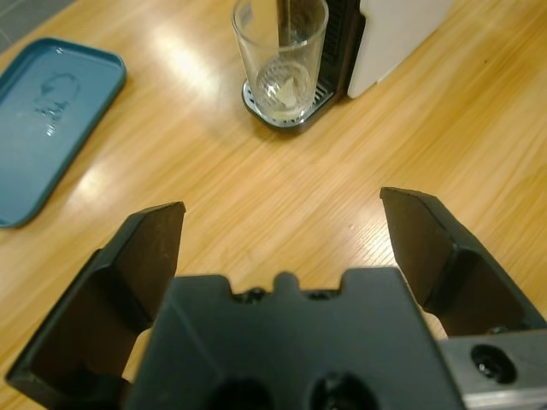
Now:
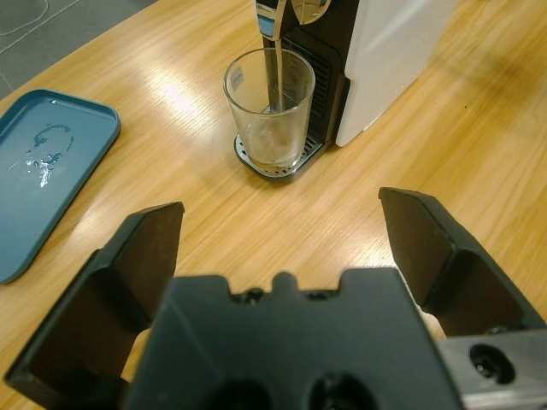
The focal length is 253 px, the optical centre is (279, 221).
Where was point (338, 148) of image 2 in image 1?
[350, 100]
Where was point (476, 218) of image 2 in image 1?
[488, 175]
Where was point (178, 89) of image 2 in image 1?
[184, 36]
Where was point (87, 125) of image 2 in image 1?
[92, 74]
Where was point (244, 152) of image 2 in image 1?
[251, 100]
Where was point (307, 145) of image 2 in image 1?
[317, 94]
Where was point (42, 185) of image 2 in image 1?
[49, 133]
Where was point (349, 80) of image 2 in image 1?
[364, 18]
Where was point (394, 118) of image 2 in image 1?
[410, 70]
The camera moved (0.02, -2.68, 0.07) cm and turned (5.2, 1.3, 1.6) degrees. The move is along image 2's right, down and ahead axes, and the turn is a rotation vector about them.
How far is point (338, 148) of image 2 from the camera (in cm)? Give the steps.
In image 1: (350, 100)
Lens distortion: small
Corrected for the turn = (350, 100) rotated by (-5.2, -1.3, -1.6) degrees = (338, 126)
Shift in y = 126 − 148 = -22 px
Pixels from centre = 126 − 221 = -95 px
Depth = (focal length × move down − pixels from centre × move ahead) ÷ shift = (253 × (-2.68) − (-95) × 0.07) ÷ (-22) = (-678.04 − (-6.65)) ÷ (-22) = -671.39 ÷ (-22) = 30.5 cm
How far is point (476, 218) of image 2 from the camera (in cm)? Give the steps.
In image 1: (488, 175)
Lens distortion: small
Corrected for the turn = (488, 175) rotated by (-5.2, -1.3, -1.6) degrees = (475, 193)
Shift in y = 193 − 218 = -25 px
Pixels from centre = 193 − 221 = -28 px
Depth = (focal length × move down − pixels from centre × move ahead) ÷ shift = (253 × (-2.68) − (-28) × 0.07) ÷ (-25) = (-678.04 − (-1.96)) ÷ (-25) = -676.08 ÷ (-25) = 27.0 cm
